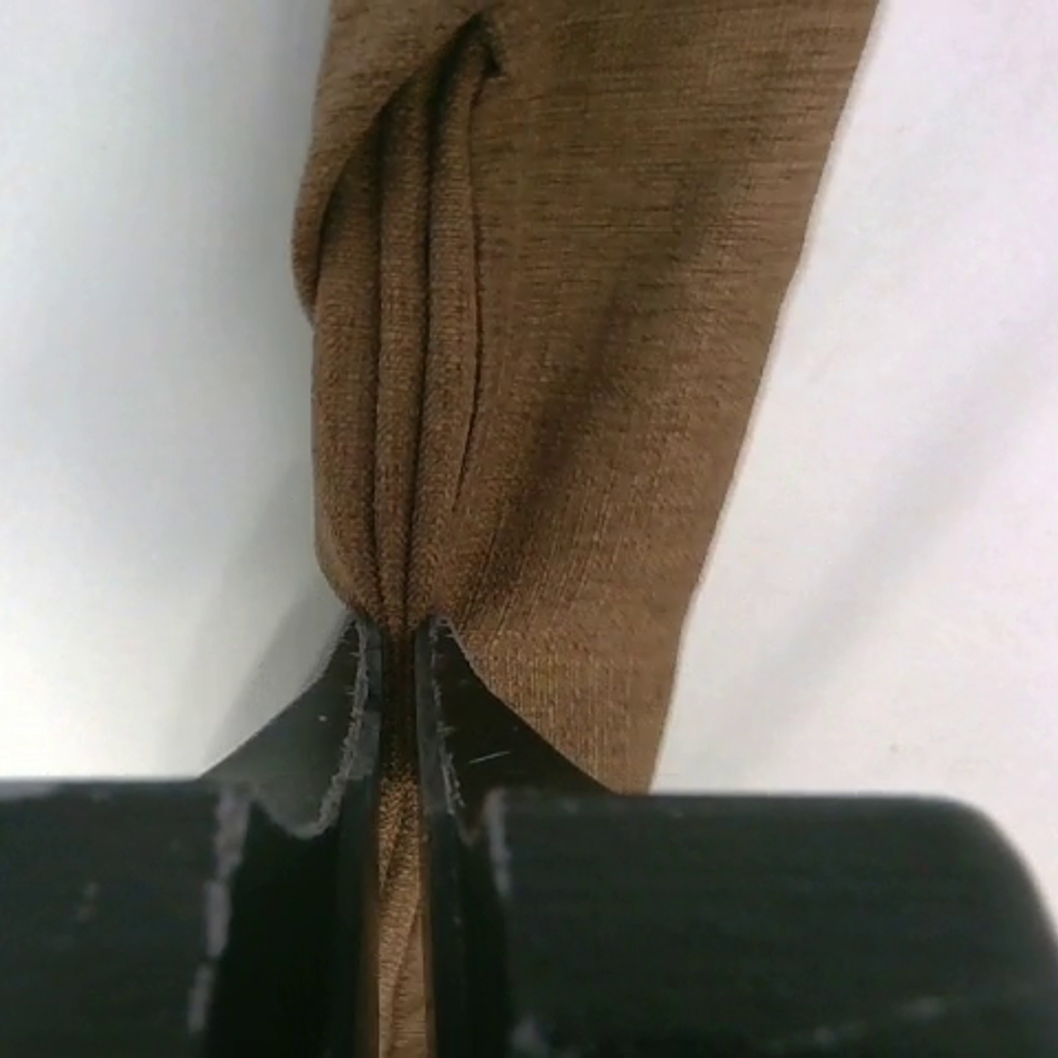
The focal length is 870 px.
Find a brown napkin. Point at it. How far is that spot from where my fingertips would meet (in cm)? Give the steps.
Where the fingertips would meet: at (394, 616), depth ≈ 14.9 cm
Brown napkin: at (598, 331), depth ≈ 15.3 cm
Forward = object depth − fingertip depth = 15.3 − 14.9 = 0.4 cm
Right of the fingertips ≈ 3.6 cm
Down from the fingertips ≈ -5.0 cm
Straight-line distance = √(forward² + right² + down²) = √(0.4² + 3.6² + (-5.0)²) = 6.2 cm
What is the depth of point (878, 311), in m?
0.17
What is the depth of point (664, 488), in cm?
15.7
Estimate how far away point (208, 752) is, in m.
0.18
